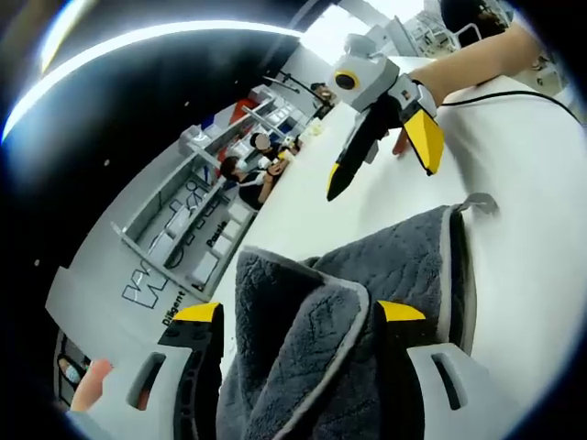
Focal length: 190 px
Would pixel (x=355, y=244) be more than 40 cm from the camera in this shot? Write 1 for yes and 0 for no.
Answer:
0
pixel (x=381, y=144) further than 15 cm from cam
Write 1 for yes and 0 for no.
Answer:
1
Which is nearer in depth, pixel (x=348, y=101) or pixel (x=140, y=258)?
Answer:
pixel (x=348, y=101)
Give me the depth of pixel (x=227, y=236). Measure in centimeters. Leave out the unit.
Answer:
231
Which of pixel (x=296, y=57) and pixel (x=408, y=365) is at the greater distance from the camera?
Answer:
pixel (x=296, y=57)
